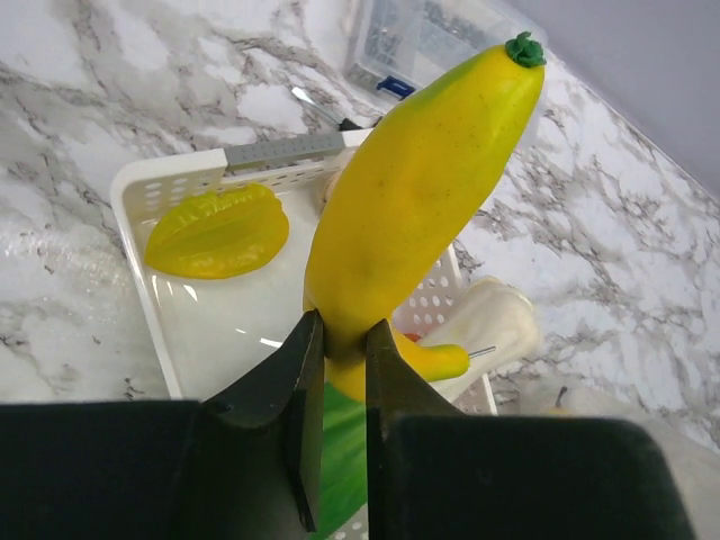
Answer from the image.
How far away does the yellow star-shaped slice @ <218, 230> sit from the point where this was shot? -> 0.285 metres
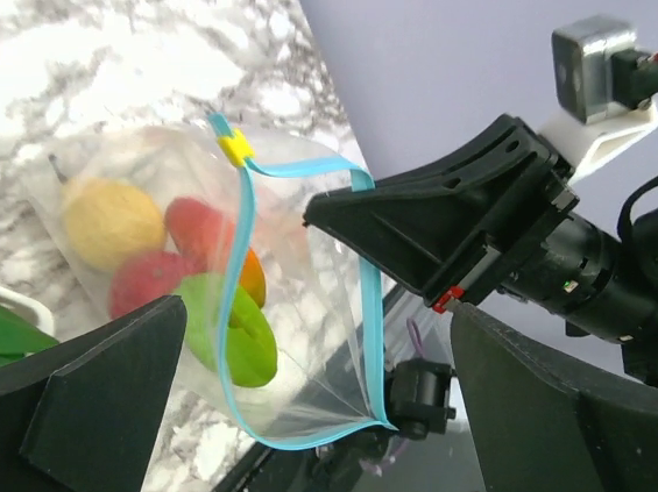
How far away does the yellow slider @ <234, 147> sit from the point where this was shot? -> 0.194 metres
